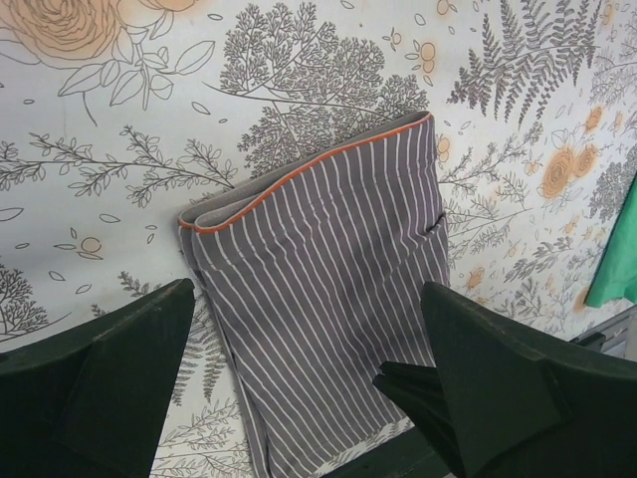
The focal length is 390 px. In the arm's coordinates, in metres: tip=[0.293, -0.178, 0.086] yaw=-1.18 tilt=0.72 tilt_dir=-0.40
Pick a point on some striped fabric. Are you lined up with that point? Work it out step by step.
Striped fabric: pixel (313, 258)
Going straight down, the gripper lands at: (251, 244)
Offset right in the image ≈ 0.044 m
Offset up in the image ≈ -0.024 m
Image right, in the arm's axes = (cos(yaw), sin(yaw)) = (cos(-1.18), sin(-1.18)) = (0.381, -0.925)
Image up, in the arm's axes = (-sin(yaw), cos(yaw)) = (0.925, 0.381)
Move = offset right × image right + offset up × image up = 0.044 × (0.381, -0.925) + (-0.024) × (0.925, 0.381) = (-0.005, -0.050) m
Goal = tip + move = (0.293, -0.178) + (-0.005, -0.050) = (0.288, -0.228) m
Length of the move = √((-0.005)² + (-0.050)²) = 0.050 m
Lined up (within 0.02 m)? 0.050 ≥ 0.02, so no
